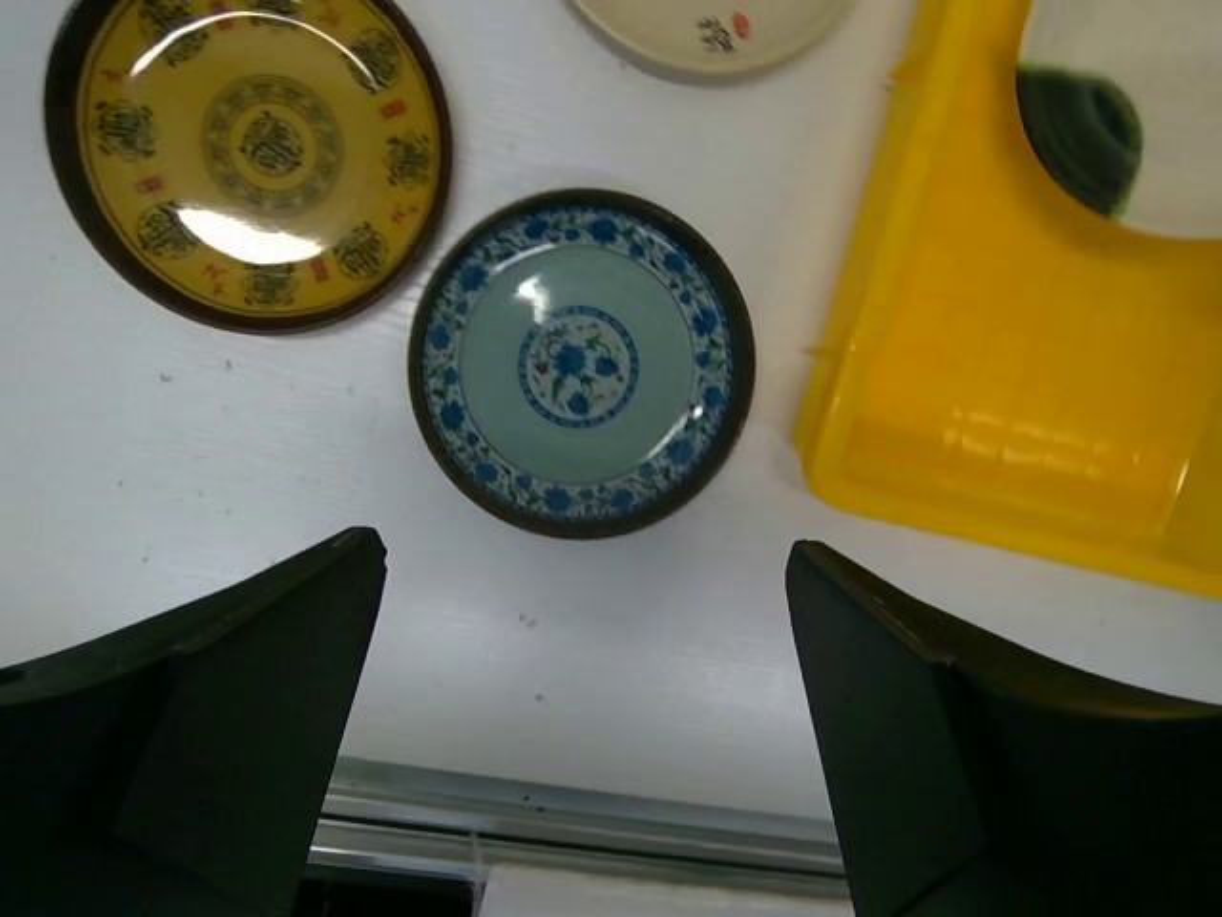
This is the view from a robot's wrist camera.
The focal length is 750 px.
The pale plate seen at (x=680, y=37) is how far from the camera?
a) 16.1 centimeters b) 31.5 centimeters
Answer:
b
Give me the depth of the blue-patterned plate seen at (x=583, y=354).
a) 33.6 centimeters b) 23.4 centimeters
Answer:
a
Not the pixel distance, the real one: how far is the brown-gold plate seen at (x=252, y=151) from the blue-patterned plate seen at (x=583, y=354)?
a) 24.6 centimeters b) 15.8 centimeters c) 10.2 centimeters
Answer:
b
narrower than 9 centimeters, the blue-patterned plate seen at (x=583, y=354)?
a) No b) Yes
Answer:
a
